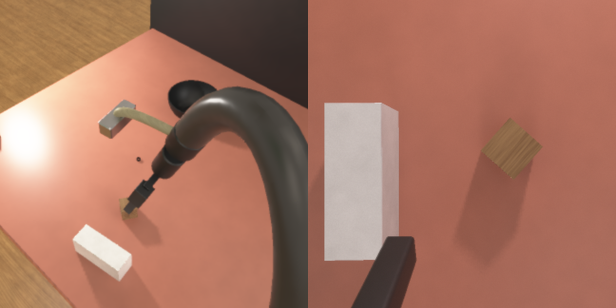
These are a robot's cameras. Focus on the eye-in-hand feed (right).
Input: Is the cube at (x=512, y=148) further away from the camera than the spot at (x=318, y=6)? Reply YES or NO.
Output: NO
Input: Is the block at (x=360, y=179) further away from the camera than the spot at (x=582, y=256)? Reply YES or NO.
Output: NO
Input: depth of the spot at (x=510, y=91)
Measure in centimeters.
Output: 27.6 cm
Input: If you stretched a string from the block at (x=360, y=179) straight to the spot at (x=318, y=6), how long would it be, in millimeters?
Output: 155 mm
